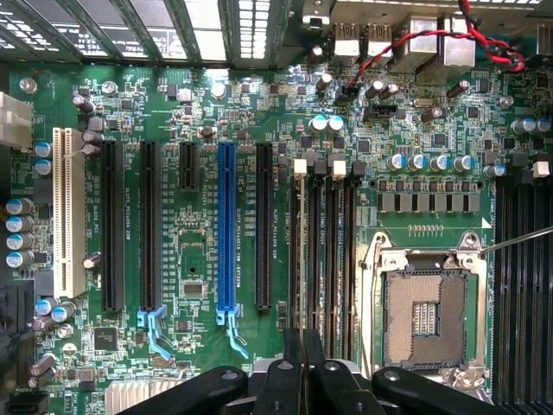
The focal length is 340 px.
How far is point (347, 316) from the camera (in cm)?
19.7
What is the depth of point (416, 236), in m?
0.201
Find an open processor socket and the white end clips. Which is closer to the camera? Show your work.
Open processor socket: pixel (426, 311), depth ≈ 20.1 cm
White end clips: pixel (300, 165), depth ≈ 17.6 cm
Compare the depths: 17.6 < 20.1
Answer: white end clips
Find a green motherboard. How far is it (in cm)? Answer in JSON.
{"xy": [199, 259], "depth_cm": 19.2}
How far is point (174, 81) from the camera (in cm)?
18.9
